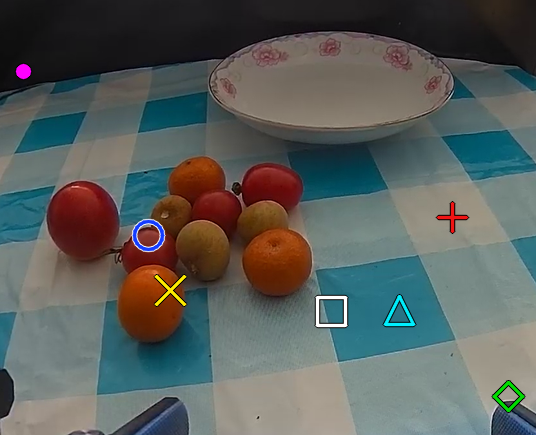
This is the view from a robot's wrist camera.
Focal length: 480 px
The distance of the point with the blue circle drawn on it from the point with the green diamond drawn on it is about 19.1 cm.
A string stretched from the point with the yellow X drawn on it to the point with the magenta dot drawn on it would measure 39.4 cm.
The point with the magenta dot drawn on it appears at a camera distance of 46.5 cm.
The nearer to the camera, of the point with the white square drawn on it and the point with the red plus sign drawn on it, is the point with the white square drawn on it.
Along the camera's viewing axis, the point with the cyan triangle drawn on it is 21.9 cm out.
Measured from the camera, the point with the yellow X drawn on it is 21.3 cm away.
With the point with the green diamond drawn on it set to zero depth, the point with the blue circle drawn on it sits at 7.1 cm.
